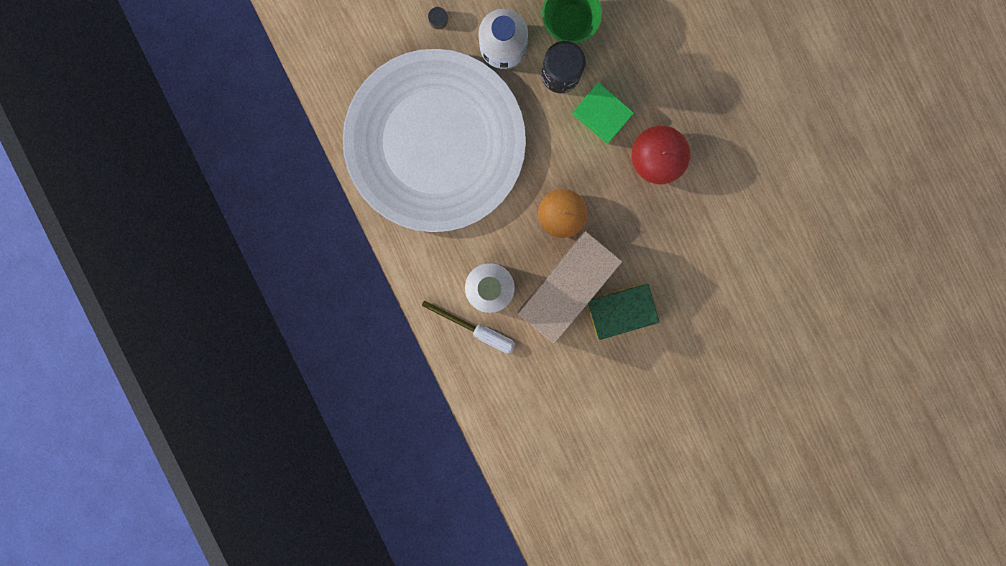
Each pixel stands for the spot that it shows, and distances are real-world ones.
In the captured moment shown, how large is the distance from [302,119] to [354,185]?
3.093 ft

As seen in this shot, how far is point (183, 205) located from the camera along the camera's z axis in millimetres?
2572

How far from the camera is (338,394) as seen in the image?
2.92 meters

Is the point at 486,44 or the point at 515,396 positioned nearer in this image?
the point at 486,44

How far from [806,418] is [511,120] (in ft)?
1.88

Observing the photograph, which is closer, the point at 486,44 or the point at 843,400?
the point at 486,44

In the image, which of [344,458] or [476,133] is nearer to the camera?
[476,133]

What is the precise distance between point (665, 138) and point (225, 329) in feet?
2.83

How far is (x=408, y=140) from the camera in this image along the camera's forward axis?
2.01 m

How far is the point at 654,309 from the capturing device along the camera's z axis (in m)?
1.98

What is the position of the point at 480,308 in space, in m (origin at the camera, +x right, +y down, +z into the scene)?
(-0.029, 0.033, 1.891)

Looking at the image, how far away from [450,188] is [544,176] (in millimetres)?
128

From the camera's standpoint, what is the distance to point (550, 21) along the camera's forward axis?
199.8 cm

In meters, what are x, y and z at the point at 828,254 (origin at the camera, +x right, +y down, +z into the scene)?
(0.445, -0.039, 2.014)

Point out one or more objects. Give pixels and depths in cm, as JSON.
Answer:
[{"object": "bottle", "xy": [503, 39], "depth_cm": 184.3}, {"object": "sponge", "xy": [623, 311], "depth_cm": 198.4}]

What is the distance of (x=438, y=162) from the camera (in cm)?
200.8

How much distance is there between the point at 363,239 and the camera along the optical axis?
2.92 m

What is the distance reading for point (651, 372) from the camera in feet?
6.62
